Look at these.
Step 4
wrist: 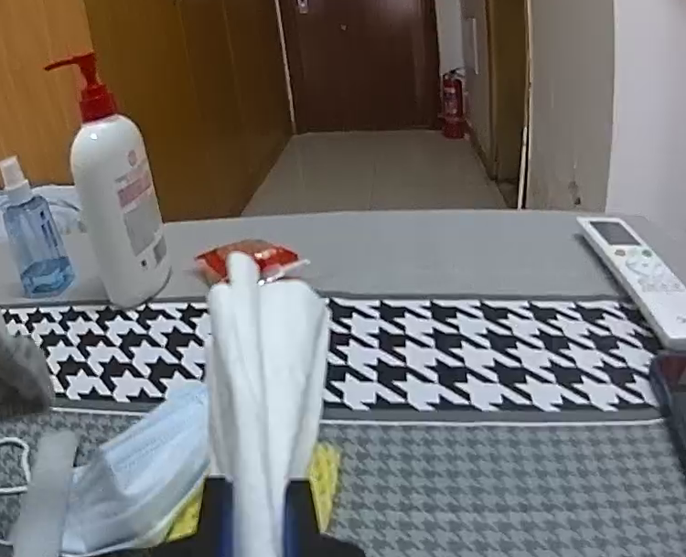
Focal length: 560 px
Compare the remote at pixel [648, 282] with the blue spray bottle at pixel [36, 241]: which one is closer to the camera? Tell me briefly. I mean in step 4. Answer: The remote is closest.
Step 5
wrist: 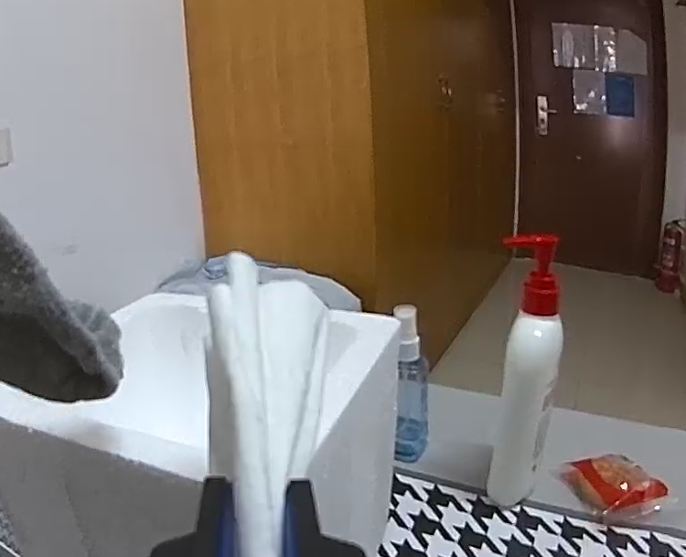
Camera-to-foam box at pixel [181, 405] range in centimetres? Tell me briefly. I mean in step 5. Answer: Its depth is about 37.2 centimeters.
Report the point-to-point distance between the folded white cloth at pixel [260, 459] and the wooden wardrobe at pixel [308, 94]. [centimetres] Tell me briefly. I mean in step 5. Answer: Close to 148.5 centimeters.
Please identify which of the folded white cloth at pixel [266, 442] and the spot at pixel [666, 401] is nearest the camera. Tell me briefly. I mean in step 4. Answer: The folded white cloth at pixel [266, 442], I think.
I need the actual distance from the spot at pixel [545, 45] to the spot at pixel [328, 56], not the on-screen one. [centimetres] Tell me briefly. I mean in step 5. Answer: roughly 258.6 centimeters
